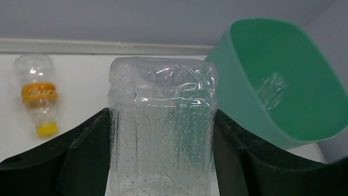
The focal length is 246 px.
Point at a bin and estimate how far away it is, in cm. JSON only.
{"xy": [309, 77], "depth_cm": 45.6}
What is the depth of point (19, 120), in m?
0.44
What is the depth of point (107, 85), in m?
0.55
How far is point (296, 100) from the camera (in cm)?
47.4
